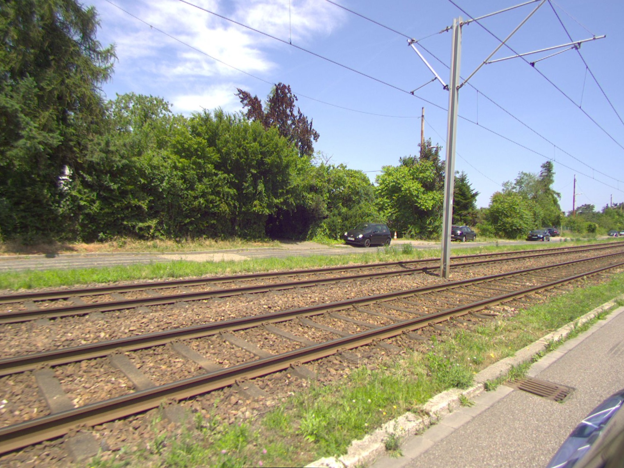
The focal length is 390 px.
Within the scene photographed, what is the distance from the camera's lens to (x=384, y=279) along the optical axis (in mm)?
10568

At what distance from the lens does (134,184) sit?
16187mm

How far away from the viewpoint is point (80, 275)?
8.10 metres

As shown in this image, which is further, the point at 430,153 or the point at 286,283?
the point at 430,153

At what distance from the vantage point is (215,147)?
1889 cm

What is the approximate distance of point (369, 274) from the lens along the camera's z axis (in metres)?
10.9

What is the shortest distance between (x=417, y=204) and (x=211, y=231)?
798 inches

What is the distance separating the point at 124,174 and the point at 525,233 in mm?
46252

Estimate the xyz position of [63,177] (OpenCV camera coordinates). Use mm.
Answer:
(-10512, -2295, 15634)

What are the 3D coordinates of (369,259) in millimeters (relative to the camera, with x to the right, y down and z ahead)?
(2141, 903, 14794)

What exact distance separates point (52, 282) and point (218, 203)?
11.7m

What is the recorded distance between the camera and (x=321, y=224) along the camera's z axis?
24.9 m

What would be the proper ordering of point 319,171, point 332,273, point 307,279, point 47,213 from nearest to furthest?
point 307,279 < point 332,273 < point 47,213 < point 319,171

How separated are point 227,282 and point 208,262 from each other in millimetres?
2100

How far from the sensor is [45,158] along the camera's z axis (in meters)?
15.0

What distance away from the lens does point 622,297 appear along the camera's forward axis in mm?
8575

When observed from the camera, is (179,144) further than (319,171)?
No

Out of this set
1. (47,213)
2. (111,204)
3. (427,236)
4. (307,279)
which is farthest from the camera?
(427,236)

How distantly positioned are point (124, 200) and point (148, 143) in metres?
5.27

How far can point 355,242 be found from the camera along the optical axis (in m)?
25.5

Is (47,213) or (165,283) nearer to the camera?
(165,283)

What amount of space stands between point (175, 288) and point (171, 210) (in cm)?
1001

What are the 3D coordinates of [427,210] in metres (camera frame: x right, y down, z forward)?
(9.86, -1.99, 34.07)
